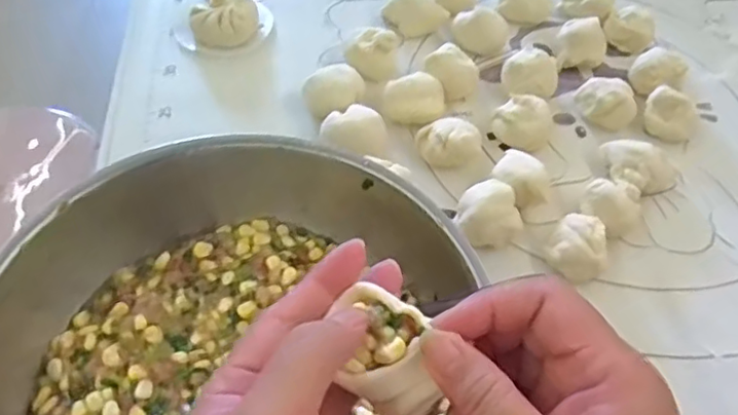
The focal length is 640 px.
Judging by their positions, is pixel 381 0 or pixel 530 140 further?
pixel 381 0

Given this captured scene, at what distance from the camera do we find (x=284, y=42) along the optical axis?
0.572 m

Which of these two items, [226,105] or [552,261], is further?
[226,105]

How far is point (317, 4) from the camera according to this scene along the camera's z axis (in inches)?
23.93

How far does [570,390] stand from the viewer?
0.697ft

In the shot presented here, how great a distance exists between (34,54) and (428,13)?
1094 millimetres

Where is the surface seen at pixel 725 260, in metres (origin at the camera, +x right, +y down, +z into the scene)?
(0.258, 0.038, 0.461)

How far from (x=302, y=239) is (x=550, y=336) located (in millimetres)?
226

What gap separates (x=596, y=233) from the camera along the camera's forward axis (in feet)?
1.426

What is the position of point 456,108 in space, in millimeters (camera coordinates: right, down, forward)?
(76, -85, 547)

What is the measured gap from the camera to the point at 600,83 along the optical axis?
0.522m

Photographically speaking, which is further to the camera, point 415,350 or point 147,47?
point 147,47

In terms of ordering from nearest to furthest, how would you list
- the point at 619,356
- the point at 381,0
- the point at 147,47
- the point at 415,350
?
the point at 619,356 < the point at 415,350 < the point at 147,47 < the point at 381,0

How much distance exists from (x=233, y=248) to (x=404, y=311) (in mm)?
197

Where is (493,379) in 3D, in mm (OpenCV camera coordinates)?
(42, 58, 215)

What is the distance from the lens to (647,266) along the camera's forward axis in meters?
0.454

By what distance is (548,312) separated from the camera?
0.717 ft

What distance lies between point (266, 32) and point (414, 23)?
13.4 cm

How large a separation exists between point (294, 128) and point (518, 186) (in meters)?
0.182

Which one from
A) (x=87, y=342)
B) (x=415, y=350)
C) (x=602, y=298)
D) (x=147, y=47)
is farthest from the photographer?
(x=147, y=47)

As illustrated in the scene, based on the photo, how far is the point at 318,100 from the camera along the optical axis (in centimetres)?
49.8

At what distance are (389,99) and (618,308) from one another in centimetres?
23.5

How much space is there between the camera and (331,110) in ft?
1.614
